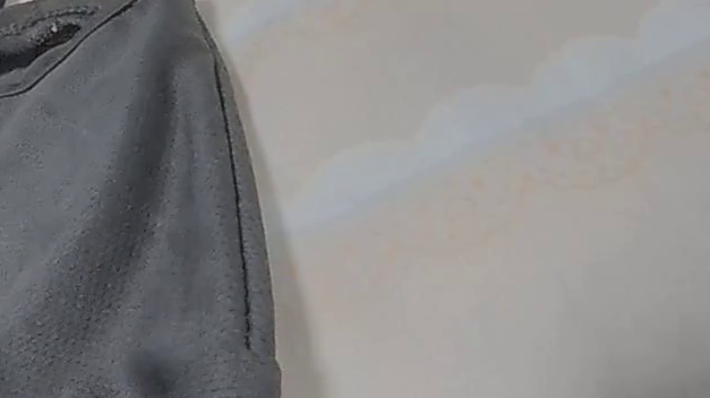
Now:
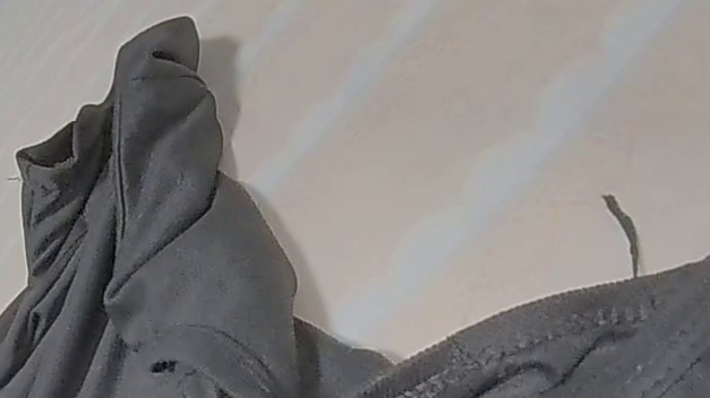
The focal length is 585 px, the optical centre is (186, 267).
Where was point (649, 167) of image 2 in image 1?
out of view
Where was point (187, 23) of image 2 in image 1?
out of view
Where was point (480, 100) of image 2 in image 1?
out of view
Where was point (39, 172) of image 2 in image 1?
out of view
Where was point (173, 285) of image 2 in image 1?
out of view
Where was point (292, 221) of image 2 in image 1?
out of view
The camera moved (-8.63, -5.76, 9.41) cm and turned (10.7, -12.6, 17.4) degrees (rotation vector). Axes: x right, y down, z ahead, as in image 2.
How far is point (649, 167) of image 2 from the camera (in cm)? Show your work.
Same point in image 1: out of view, so can't triangulate
Estimated depth: about 11.6 cm
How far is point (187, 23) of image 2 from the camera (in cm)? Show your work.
Same point in image 1: out of view, so can't triangulate
Estimated depth: about 25.5 cm
